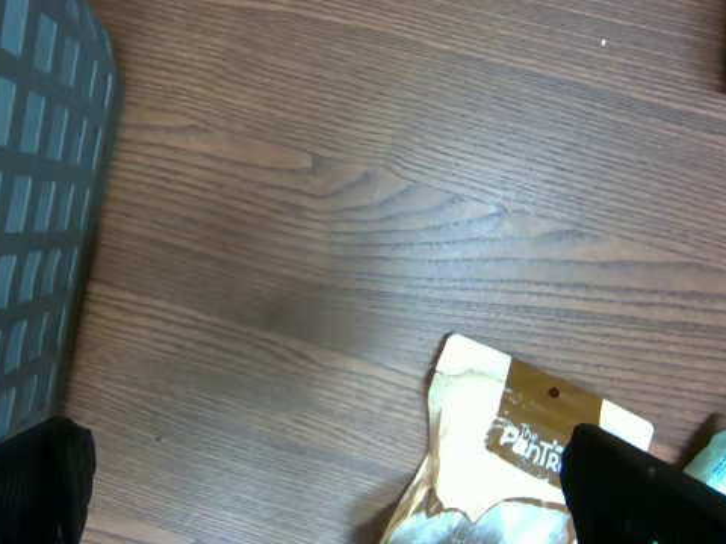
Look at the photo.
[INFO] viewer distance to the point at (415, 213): 33 centimetres
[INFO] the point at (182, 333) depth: 33 centimetres
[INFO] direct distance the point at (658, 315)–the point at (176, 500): 36 centimetres
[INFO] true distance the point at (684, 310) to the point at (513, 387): 13 centimetres
